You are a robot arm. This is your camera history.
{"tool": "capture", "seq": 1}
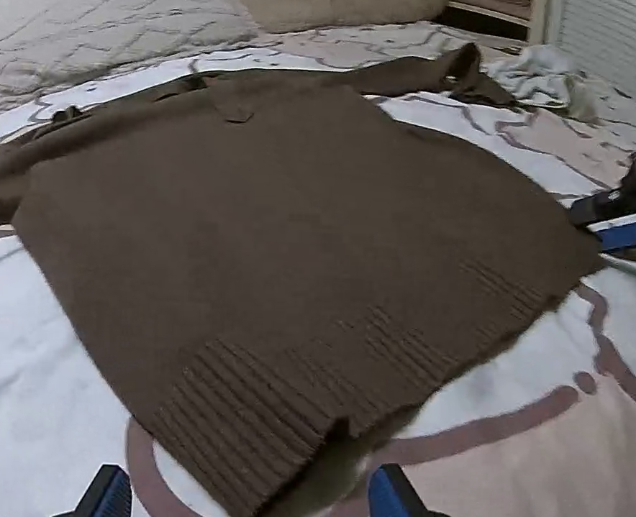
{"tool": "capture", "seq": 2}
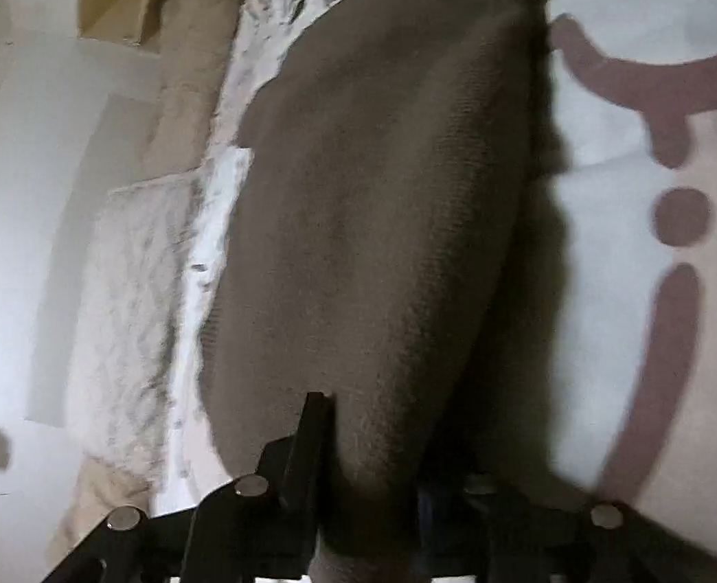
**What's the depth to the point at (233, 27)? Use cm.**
~96.4 centimetres.

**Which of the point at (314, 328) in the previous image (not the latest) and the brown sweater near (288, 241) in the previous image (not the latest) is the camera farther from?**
The brown sweater near (288, 241) in the previous image (not the latest).

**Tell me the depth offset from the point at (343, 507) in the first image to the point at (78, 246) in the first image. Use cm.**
~10.9 centimetres.

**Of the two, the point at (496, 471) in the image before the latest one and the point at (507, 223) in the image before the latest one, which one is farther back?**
The point at (507, 223) in the image before the latest one.

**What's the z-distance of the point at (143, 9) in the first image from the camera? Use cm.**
~74.0 centimetres.

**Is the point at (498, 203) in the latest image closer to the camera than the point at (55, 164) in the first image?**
Yes.

